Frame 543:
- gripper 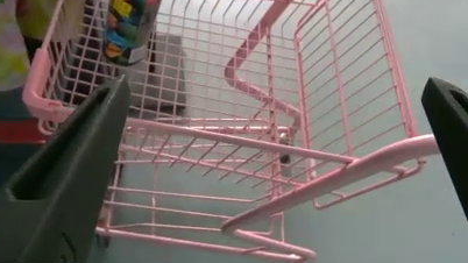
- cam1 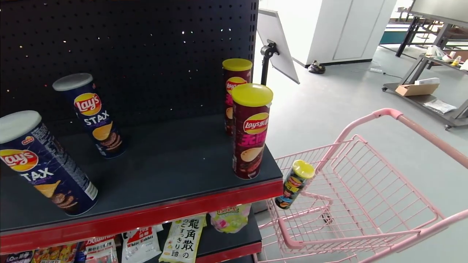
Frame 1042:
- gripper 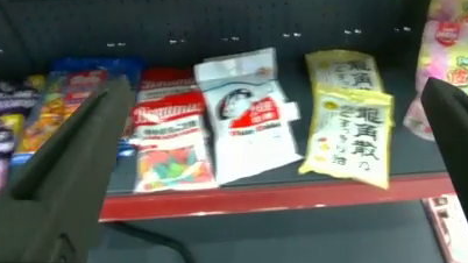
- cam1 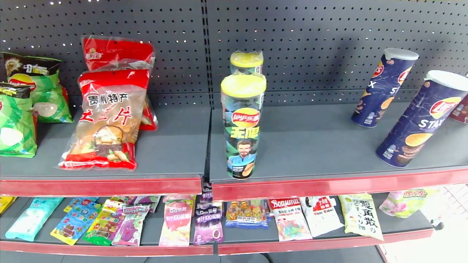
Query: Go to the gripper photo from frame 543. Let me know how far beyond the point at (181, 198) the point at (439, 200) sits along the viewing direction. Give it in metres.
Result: 0.22 m
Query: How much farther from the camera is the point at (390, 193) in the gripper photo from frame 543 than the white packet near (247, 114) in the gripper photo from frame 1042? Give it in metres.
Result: 0.63 m
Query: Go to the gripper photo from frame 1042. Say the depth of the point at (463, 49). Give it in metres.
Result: 0.54 m
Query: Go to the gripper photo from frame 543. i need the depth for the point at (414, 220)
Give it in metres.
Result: 1.25 m
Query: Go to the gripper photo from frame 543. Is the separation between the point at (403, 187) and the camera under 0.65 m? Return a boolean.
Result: false
